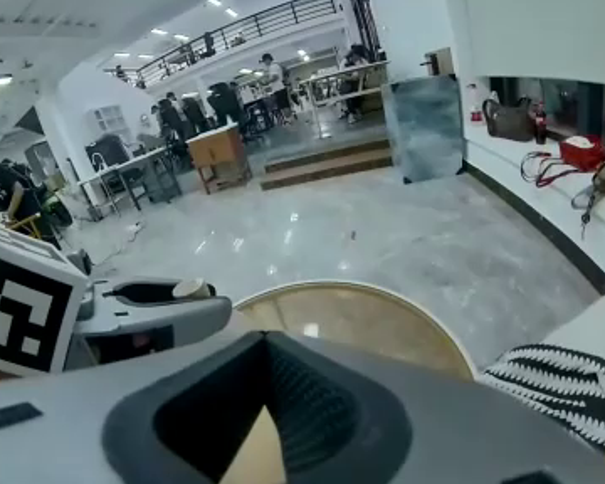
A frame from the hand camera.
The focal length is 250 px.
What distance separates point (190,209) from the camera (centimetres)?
275.7 cm
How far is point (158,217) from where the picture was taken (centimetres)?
280.5 cm
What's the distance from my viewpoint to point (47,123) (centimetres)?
287.9 cm
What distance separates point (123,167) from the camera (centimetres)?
292.3 cm
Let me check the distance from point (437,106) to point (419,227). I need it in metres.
0.971 m
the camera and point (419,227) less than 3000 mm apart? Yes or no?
yes
